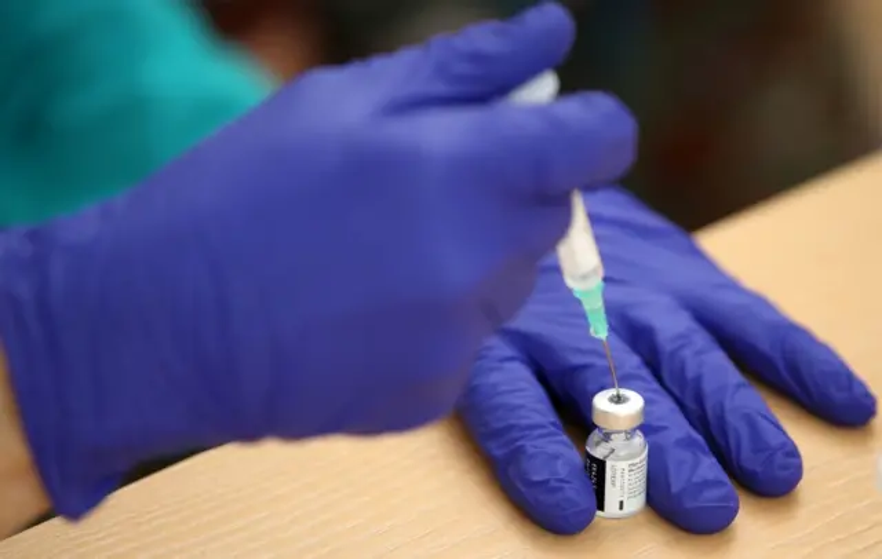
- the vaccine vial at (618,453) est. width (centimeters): 1.7
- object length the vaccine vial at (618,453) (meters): 0.035
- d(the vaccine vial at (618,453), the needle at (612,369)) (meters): 0.031
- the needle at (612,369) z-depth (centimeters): 48.2
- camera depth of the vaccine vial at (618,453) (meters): 0.459
